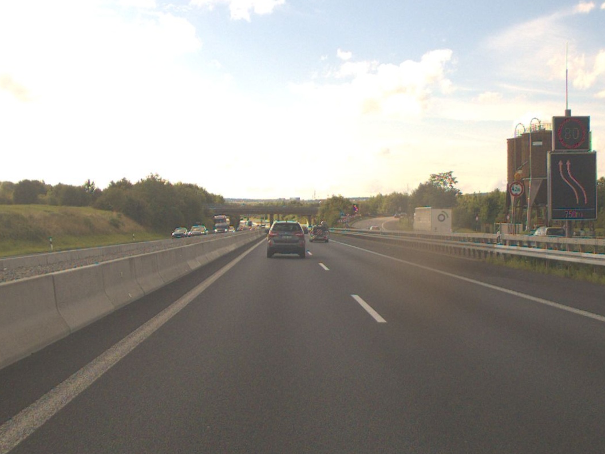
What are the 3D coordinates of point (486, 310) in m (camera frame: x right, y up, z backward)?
(3.41, -1.47, -17.03)

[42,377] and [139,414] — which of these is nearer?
[139,414]

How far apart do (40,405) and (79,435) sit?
4.18ft

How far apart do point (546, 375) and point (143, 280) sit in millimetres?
12310

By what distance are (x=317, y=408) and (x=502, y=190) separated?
39872 mm

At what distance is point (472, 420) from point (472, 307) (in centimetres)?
1054

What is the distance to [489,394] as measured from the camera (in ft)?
27.8

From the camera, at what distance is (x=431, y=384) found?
8956mm

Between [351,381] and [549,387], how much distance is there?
6.31 feet

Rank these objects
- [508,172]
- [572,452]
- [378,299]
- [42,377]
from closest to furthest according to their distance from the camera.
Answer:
[572,452], [42,377], [378,299], [508,172]

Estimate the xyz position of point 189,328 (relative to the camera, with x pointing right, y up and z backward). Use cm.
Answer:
(-169, -144, -1378)

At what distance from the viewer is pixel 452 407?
783 centimetres

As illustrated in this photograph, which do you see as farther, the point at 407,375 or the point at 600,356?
the point at 600,356

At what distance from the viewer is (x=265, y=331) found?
13477 mm

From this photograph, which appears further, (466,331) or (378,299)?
(378,299)

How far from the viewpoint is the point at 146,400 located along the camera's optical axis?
811cm

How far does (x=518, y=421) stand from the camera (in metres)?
7.31

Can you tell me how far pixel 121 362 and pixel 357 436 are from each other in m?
4.31

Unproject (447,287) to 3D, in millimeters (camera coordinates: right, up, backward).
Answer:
(3665, -1459, -23304)

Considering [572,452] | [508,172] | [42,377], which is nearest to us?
[572,452]

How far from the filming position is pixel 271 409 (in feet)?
25.8

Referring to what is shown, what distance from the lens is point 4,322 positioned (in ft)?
33.8

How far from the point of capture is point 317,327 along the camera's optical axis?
14.2 metres
